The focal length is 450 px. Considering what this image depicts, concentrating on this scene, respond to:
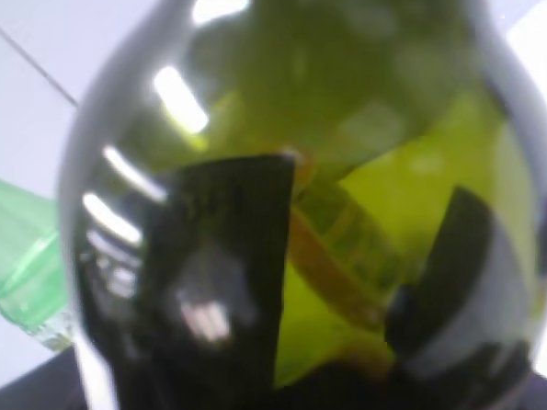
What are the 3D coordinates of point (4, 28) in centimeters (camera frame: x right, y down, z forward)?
(-21.8, -14.3, 36.4)

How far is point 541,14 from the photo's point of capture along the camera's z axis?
343mm

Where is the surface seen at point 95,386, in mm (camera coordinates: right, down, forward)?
(-29, 29, 75)

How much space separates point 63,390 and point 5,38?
38.6cm

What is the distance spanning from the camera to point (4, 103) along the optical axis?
0.38m

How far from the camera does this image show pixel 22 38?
14.40 inches

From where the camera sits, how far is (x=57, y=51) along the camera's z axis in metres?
0.37

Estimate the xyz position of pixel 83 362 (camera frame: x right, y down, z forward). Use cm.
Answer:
(-3.4, 2.8, 8.1)

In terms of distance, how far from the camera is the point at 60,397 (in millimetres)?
69

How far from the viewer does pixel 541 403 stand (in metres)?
0.07

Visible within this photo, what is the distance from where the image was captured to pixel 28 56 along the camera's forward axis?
370mm

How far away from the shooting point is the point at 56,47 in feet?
1.21

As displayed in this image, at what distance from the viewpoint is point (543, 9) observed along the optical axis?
1.136 feet
